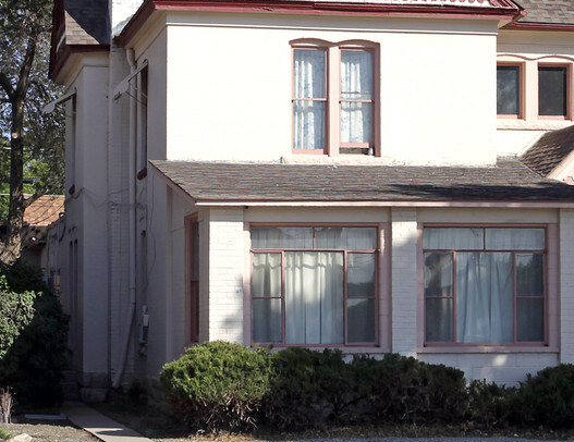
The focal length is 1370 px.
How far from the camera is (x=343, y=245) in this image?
20635mm

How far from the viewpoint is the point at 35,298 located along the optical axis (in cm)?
2425

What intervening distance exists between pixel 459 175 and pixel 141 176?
651 centimetres

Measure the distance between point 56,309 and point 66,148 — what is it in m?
7.55

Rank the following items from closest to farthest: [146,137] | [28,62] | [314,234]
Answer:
[314,234], [146,137], [28,62]

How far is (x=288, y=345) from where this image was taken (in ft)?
67.2

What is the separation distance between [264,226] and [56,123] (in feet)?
67.2

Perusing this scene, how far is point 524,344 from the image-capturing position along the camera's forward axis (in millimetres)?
20831

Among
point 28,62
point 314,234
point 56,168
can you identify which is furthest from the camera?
point 56,168

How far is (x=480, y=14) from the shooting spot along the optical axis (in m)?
22.3

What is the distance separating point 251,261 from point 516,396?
433cm

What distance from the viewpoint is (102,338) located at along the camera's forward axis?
26.7 m

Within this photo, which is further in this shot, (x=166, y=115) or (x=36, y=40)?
(x=36, y=40)

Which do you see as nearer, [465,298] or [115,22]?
[465,298]

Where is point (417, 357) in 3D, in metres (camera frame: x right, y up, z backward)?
(1.95, -2.03, -20.44)

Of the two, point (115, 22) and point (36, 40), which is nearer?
point (115, 22)

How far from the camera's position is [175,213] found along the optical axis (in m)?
22.4

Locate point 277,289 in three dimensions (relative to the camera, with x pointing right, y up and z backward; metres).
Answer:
(-0.14, -1.01, -20.54)

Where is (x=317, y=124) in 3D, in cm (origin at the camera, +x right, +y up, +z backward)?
(50, 158, -2235)

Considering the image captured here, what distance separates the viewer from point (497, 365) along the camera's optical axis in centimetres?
2060

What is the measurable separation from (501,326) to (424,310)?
49.4 inches

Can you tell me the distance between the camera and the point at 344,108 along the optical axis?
2241 centimetres

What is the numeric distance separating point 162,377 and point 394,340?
3579 millimetres
